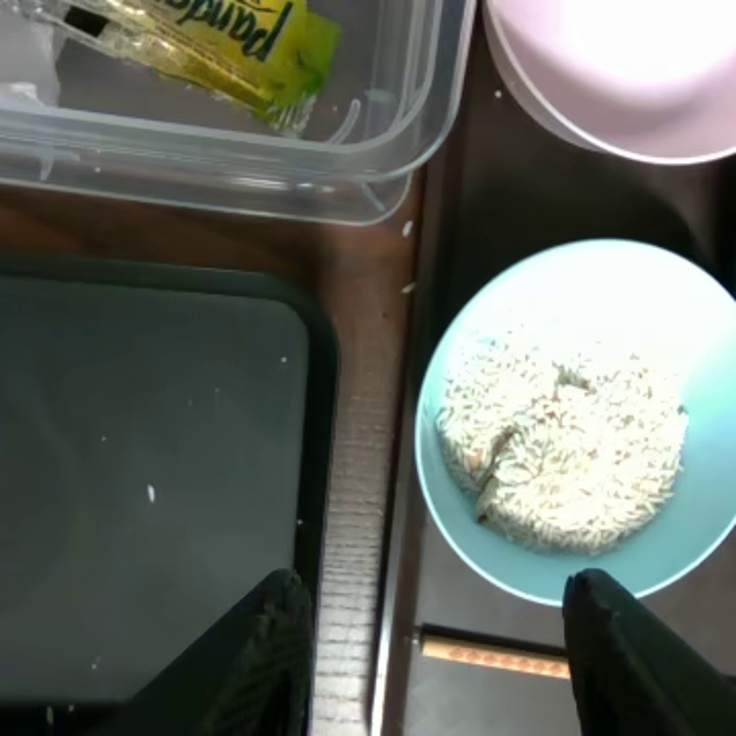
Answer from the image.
How far is the light-blue bowl at (620,289) from where the fingertips are? Give it in cm.
16.1
For the black tray at (52,418), what's the left/right correction for the gripper? Give it in cm. Use signs: + is right.
-13.2
How far in front of the end effector tip, along its axis, is the black tray at (52,418)? Give it in cm.
12.8
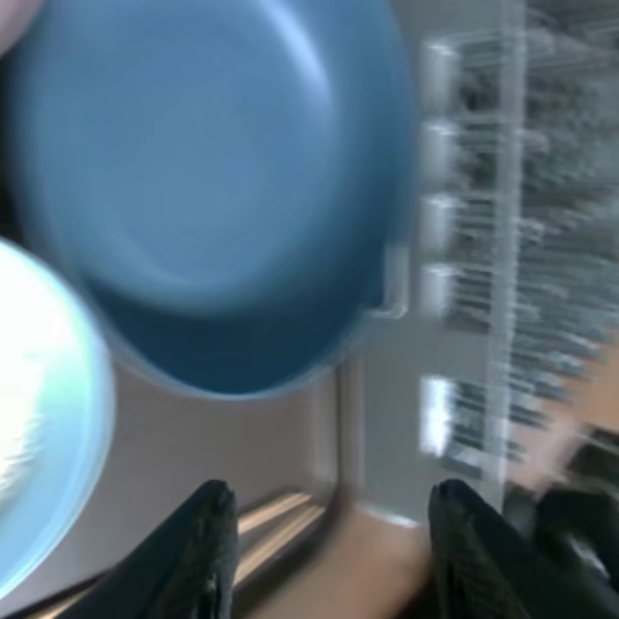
How far is the dark blue plate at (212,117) from where the fingertips are? Give it in cm.
21.3
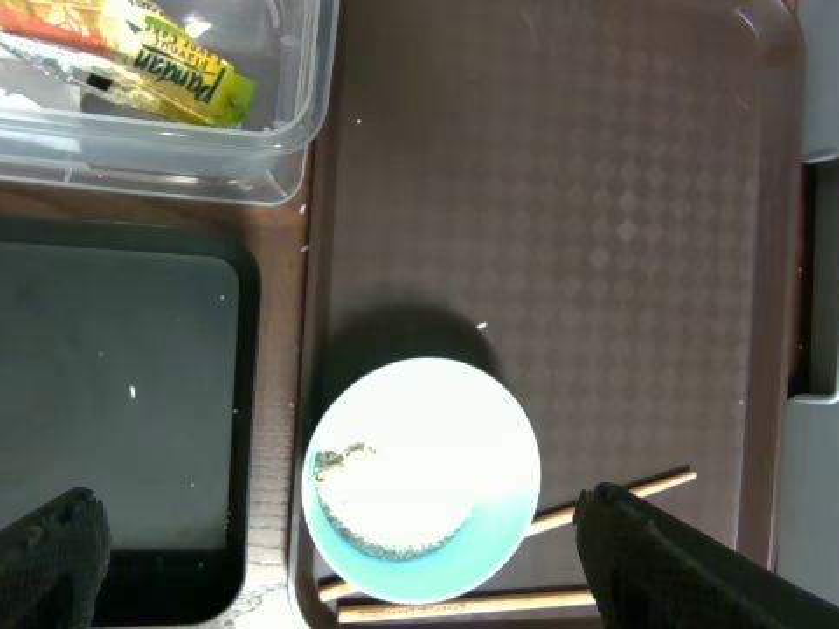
How far is the light-blue bowl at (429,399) from where the fingertips are? Give it in cm.
21.8
